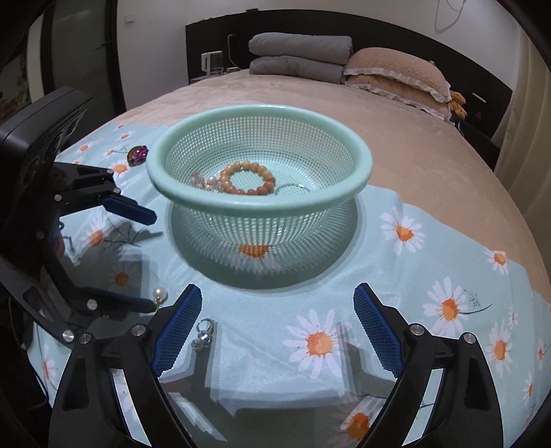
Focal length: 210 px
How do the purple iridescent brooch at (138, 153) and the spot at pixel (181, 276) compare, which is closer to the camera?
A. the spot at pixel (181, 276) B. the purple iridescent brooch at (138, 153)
A. the spot at pixel (181, 276)
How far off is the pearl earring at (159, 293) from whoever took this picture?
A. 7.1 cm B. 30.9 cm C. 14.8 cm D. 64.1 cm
C. 14.8 cm
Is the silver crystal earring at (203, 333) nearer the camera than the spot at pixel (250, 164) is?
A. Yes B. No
A. Yes
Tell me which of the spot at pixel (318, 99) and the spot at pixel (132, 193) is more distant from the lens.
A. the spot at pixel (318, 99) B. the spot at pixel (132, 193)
A. the spot at pixel (318, 99)
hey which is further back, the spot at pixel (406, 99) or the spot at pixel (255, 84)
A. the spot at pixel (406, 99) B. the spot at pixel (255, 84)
A. the spot at pixel (406, 99)
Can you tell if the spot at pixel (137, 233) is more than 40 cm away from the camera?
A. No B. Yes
A. No
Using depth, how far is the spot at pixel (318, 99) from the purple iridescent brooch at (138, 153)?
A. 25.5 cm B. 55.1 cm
B. 55.1 cm
